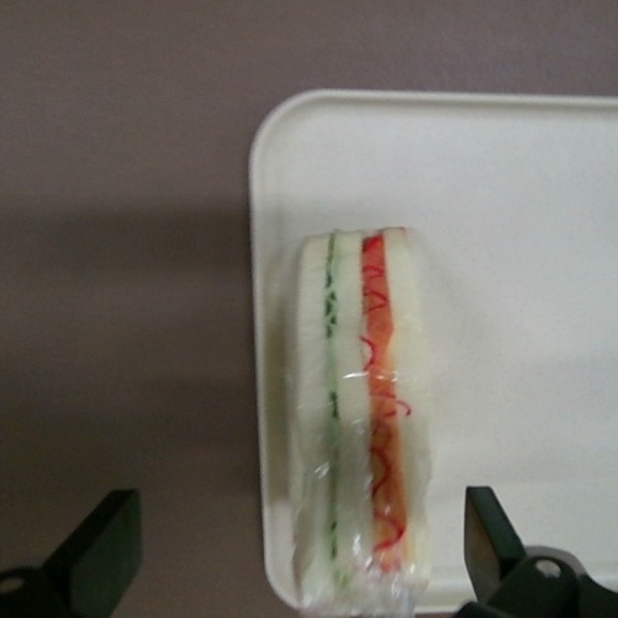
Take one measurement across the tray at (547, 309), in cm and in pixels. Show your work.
Real size: about 23.3 cm
Endpoints: (547, 97), (547, 544)
Size in pixels = 544 - 97 = 447 px
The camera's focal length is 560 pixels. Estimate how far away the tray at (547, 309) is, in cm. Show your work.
Distance = focal length * real size / size in pixels = 560 * 23.3 / 447 = 29.2 cm
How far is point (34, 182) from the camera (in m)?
0.251
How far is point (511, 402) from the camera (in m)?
0.286
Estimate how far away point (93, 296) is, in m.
0.263
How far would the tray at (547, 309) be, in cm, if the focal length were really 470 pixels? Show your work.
Distance = focal length * real size / size in pixels = 470 * 23.3 / 447 = 24.5 cm
